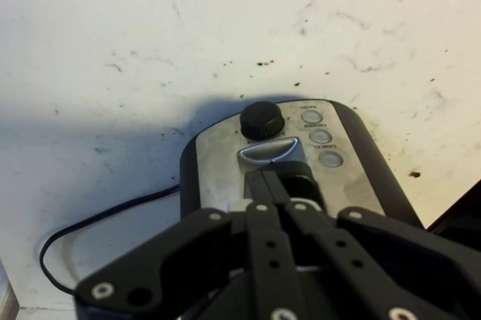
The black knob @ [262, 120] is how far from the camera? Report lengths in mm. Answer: Around 211 mm.
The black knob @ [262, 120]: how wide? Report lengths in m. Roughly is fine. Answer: 0.03 m or so.
